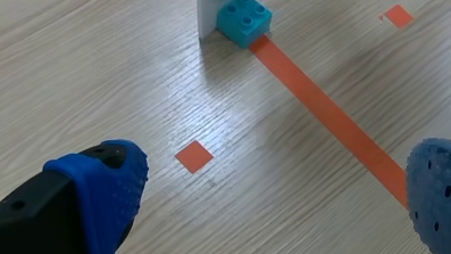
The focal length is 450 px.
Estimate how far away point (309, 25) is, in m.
0.373
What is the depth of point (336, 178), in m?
0.314
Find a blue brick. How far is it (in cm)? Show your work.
Pixel: (243, 18)
Opposite edges: (225, 6), (262, 34)
Apparent size = √((262 − 225)² + (34 − 6)²) = 46 px
Actual size ≈ 3.6 cm
Distance from the camera = focal length × actual size / apparent size = 450 × 3.6 / 46 = 35.2 cm
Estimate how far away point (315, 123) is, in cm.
33.2
